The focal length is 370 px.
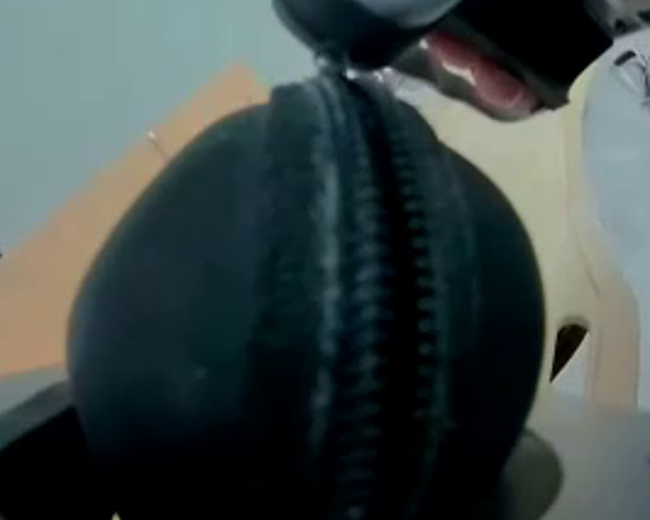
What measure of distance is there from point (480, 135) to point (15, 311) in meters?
0.867

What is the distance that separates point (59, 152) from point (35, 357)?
0.474 m

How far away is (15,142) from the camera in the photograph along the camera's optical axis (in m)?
0.610

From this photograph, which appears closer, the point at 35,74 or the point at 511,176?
the point at 511,176

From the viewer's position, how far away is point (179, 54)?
945mm

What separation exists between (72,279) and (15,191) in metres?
0.273

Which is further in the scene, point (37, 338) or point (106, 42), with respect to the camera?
point (106, 42)

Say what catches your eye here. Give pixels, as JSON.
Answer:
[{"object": "black glasses case", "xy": [301, 316]}]

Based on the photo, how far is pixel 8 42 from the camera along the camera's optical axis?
0.552m

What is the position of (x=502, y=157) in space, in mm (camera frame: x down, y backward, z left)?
(-145, -540, -273)

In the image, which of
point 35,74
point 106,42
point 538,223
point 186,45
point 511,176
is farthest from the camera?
point 186,45

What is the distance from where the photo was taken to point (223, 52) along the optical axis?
42.61 inches

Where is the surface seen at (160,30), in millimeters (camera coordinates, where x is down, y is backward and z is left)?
(-680, -883, 476)

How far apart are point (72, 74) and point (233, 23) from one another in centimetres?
65.8

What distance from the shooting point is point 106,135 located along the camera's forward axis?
786 mm

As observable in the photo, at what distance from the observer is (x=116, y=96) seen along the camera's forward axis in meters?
0.796

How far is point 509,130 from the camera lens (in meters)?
0.573

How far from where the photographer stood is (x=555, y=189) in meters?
0.451
